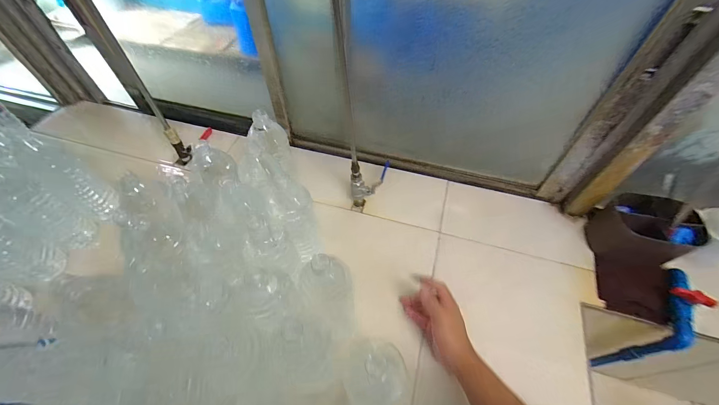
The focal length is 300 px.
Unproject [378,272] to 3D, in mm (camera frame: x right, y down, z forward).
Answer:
(40, 146, 625)

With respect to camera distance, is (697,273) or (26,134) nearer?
(26,134)

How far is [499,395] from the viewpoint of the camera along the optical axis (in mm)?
395

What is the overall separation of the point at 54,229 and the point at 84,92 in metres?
0.64

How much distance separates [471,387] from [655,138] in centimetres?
52.9

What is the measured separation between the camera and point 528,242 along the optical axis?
2.506 ft

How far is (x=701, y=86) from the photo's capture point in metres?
0.45

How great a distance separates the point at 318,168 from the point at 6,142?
61.4cm

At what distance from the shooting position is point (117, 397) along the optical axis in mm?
349

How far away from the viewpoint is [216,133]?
0.90 metres

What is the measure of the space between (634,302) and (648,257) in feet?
0.34

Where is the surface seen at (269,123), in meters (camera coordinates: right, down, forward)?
(-0.170, -0.149, 0.573)

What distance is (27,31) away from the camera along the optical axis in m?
0.84

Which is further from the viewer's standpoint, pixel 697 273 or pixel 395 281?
pixel 697 273

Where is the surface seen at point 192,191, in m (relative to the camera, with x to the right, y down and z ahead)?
(-0.278, -0.019, 0.501)

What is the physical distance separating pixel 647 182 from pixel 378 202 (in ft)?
2.12

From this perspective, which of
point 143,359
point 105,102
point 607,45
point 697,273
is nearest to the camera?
point 143,359

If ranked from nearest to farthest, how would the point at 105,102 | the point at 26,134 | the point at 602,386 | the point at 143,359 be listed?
1. the point at 143,359
2. the point at 26,134
3. the point at 602,386
4. the point at 105,102

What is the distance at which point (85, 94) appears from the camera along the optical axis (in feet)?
3.32

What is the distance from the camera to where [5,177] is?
54.9 cm

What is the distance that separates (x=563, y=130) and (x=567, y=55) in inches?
5.71

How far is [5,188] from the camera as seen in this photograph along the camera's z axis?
55.1cm

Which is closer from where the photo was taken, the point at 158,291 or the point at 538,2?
the point at 158,291
